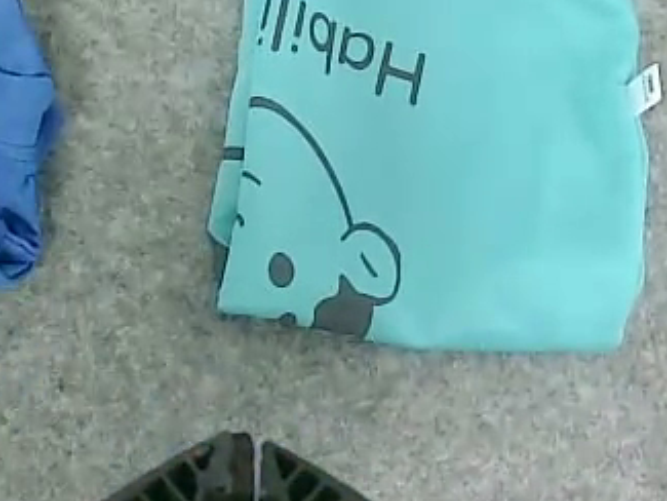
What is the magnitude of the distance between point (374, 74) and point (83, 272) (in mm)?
119

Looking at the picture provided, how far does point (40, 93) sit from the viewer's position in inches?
10.71

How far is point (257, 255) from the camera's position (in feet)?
0.96

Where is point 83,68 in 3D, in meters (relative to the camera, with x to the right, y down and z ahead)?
(-0.083, -0.060, 0.309)

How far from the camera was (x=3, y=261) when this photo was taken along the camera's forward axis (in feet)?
0.90

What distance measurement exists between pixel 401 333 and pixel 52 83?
13.8 cm

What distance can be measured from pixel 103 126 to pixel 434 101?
0.373ft

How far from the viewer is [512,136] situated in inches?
13.15

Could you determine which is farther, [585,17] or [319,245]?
[585,17]

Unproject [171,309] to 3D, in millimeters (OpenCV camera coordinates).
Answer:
(-54, 19, 305)

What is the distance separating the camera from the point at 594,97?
342 mm

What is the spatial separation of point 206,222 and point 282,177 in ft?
0.11

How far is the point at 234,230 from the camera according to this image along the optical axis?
0.966ft

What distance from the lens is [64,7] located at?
0.31 metres

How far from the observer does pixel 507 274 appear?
1.063ft

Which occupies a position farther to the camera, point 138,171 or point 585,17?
point 585,17

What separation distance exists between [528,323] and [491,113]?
2.97 inches

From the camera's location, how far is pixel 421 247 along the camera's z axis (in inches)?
12.57

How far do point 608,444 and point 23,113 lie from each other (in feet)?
0.78

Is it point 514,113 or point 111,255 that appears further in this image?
point 514,113

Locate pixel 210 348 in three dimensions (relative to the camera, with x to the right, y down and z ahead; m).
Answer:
(-0.041, 0.033, 0.307)
